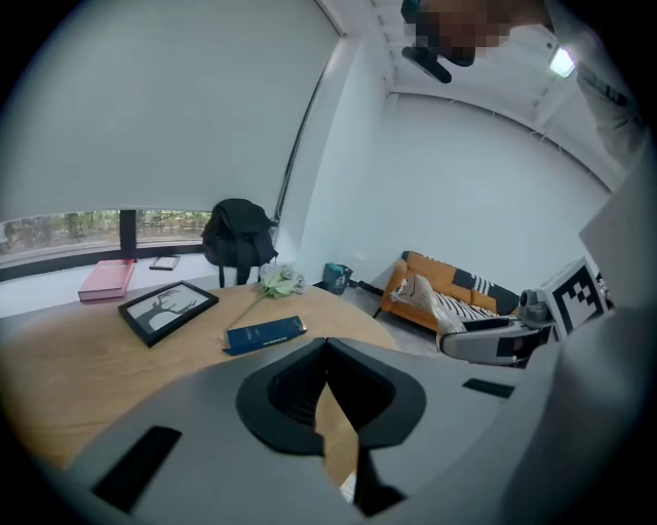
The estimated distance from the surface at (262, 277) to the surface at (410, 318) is 1.19 meters.
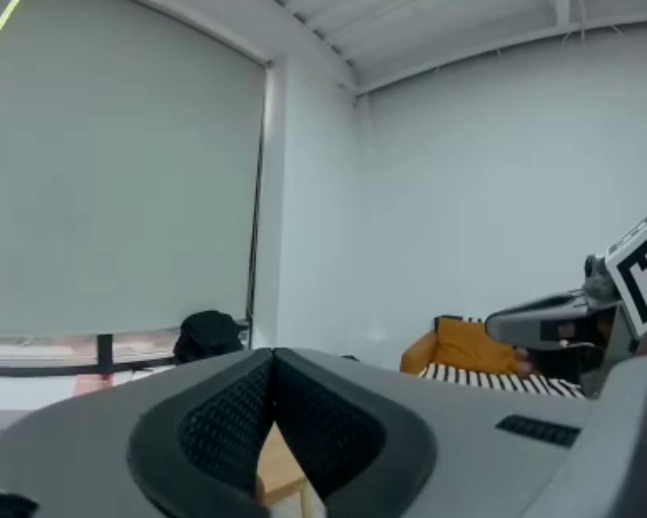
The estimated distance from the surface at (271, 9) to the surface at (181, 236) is 1.75 meters.
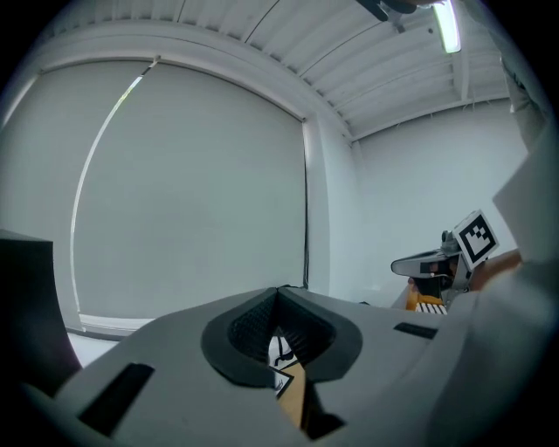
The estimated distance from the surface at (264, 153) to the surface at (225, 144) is 0.33 meters.
